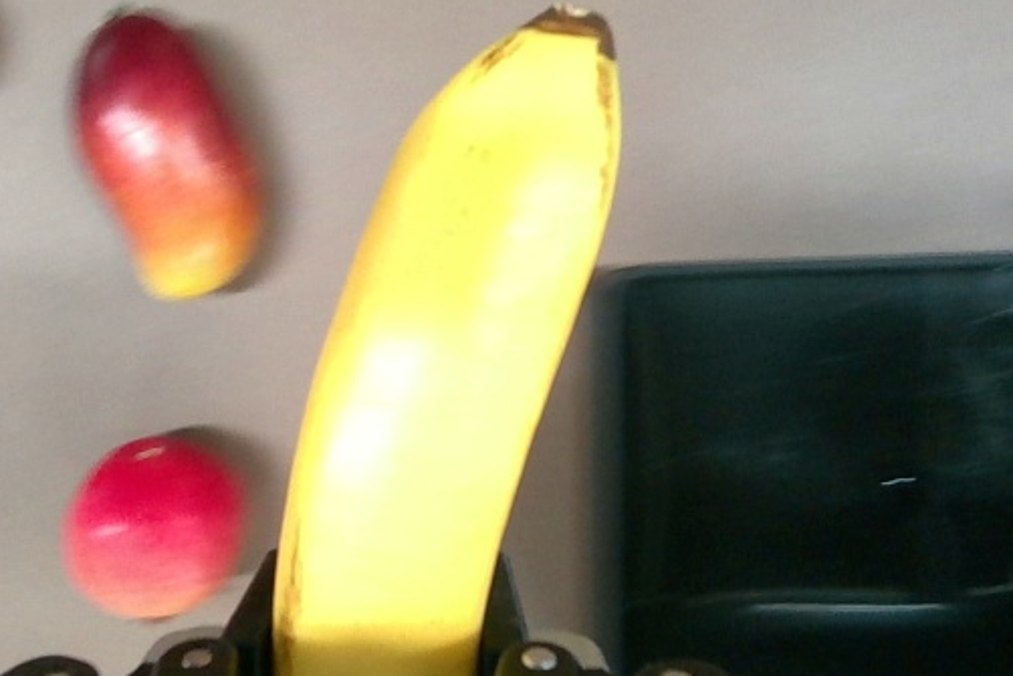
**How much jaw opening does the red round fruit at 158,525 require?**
About 3.0 in

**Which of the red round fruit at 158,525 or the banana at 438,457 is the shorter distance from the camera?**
The banana

